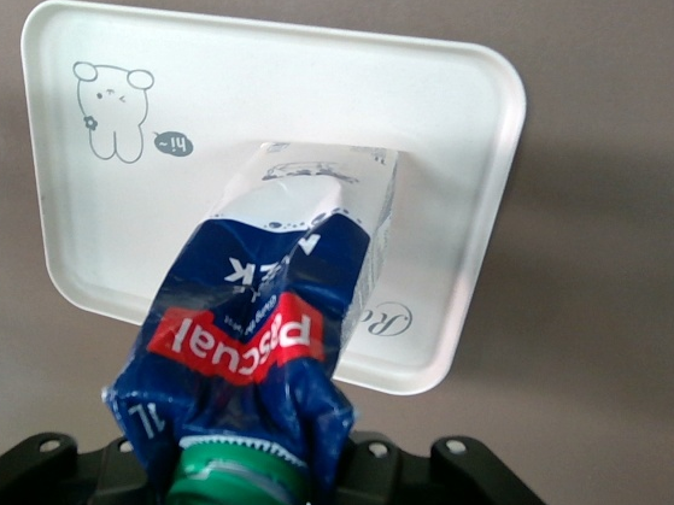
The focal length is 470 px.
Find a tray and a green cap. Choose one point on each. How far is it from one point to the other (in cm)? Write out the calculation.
Tray: at (189, 90), depth ≈ 29.2 cm
Green cap: at (227, 485), depth ≈ 9.1 cm
Offset across the image ≈ 15.1 cm
Depth offset = 29.2 − 9.1 = 20.1 cm
Total distance = √(offset across the image² + depth offset²) = √(15.1² + 20.1²) = 25.1 cm
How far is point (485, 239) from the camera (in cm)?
27.3
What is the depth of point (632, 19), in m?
0.220
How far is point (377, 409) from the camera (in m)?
0.341
